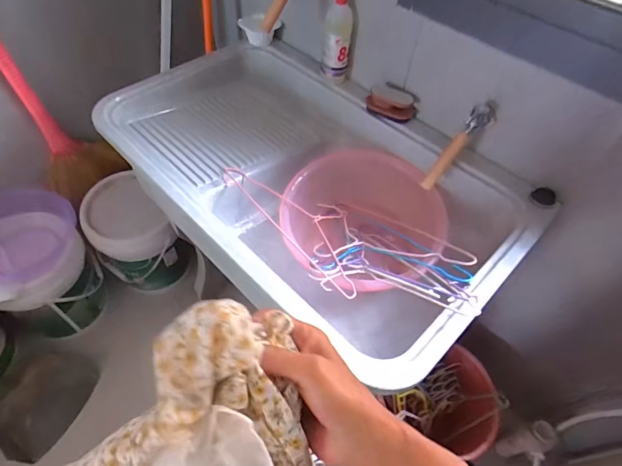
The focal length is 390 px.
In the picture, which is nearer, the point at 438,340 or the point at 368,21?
the point at 438,340

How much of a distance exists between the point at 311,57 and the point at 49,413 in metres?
1.36

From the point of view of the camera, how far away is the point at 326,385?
0.26m

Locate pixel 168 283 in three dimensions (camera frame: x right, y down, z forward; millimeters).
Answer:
(-529, 188, 1441)

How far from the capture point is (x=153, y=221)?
3.880 feet

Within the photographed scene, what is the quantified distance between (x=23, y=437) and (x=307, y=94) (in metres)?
1.31

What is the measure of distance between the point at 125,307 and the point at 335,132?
98.7cm

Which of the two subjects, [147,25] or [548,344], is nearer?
[147,25]

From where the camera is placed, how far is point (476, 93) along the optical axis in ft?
2.66

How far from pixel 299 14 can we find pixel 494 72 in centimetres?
52.7

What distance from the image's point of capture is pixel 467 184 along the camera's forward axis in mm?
862

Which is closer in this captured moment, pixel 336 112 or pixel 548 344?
pixel 336 112

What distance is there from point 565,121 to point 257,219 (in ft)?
2.12

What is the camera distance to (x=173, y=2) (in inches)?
43.13

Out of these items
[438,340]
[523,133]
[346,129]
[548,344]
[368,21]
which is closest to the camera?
[438,340]

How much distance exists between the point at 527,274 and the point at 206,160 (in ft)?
3.39

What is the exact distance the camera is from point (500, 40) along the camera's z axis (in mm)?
734

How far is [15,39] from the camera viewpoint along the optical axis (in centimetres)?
99.0

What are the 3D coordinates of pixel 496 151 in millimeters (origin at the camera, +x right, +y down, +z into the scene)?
(398, -176, 855)

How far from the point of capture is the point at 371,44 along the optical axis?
2.990 feet

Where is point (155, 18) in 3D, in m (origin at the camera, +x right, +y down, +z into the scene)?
(-0.455, -0.628, 1.134)

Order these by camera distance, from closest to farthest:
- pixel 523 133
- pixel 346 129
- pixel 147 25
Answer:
pixel 523 133
pixel 346 129
pixel 147 25

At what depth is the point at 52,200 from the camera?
1125 millimetres
